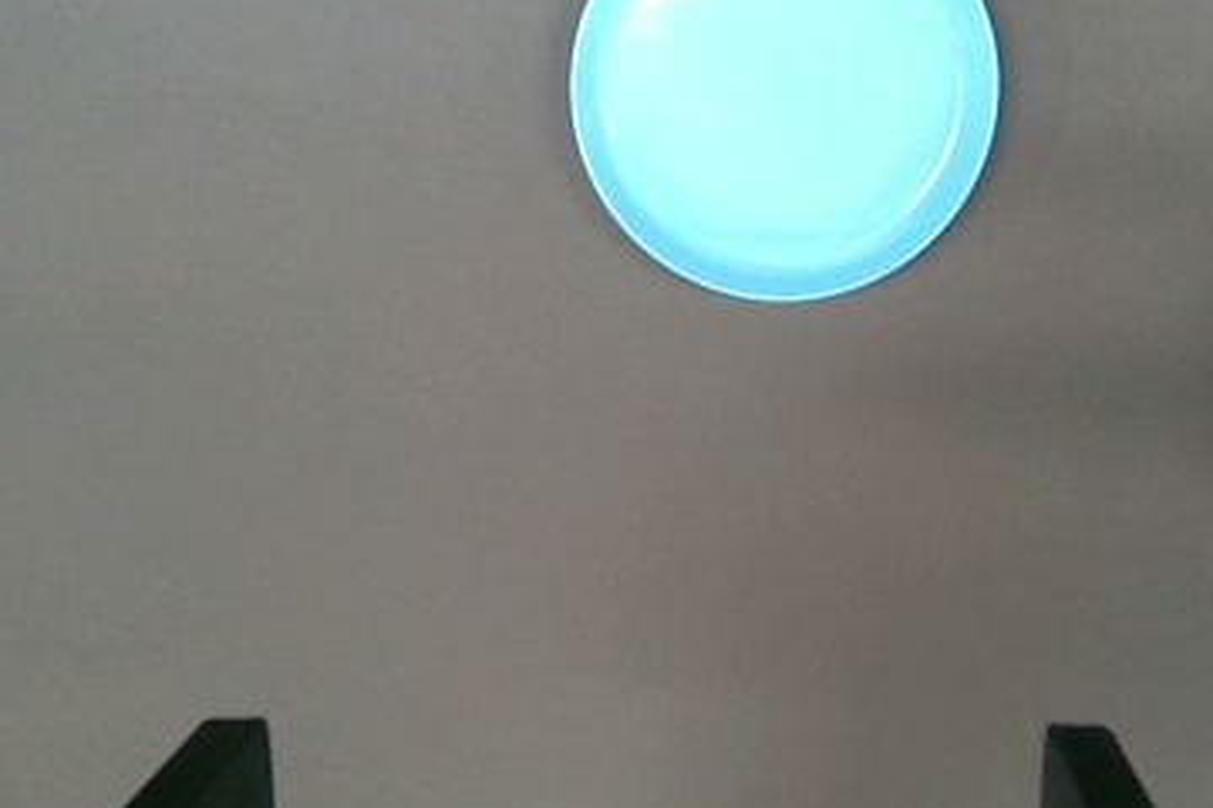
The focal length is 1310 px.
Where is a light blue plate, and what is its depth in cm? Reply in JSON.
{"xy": [783, 62], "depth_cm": 57.7}
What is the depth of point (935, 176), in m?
0.581
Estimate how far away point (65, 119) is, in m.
0.600
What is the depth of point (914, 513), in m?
0.625
